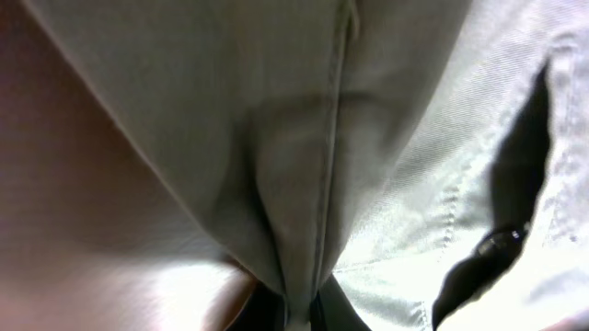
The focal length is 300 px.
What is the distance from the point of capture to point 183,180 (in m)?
0.09

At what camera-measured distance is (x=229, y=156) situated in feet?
0.33

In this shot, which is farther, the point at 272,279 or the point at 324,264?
the point at 324,264

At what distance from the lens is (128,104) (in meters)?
0.08

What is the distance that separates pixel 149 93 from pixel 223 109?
0.02m

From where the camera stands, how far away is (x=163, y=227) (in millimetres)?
96

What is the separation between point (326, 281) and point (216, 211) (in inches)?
1.76

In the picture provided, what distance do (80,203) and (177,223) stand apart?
1.07 inches

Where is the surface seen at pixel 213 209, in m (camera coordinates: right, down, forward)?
(-0.028, 0.015, 0.100)

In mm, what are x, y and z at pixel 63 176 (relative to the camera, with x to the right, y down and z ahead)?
(-63, 3, 80)

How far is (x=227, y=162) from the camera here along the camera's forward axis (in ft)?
0.33

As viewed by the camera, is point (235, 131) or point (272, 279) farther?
point (235, 131)

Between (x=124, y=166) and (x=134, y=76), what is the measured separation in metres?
0.03

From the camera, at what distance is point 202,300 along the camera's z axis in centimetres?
10.9

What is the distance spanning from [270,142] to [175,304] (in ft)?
0.22

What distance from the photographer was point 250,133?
0.10 meters

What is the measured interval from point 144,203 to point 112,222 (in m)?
0.01

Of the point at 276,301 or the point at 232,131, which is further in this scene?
the point at 232,131

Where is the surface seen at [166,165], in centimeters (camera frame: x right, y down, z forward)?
(-3.9, 0.0, 9.0)

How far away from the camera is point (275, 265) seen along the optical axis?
89 mm

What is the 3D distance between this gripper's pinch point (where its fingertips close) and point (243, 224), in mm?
24

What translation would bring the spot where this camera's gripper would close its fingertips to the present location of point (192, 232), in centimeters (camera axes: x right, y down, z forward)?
(-3.4, -1.2, 0.5)

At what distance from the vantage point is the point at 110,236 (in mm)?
91
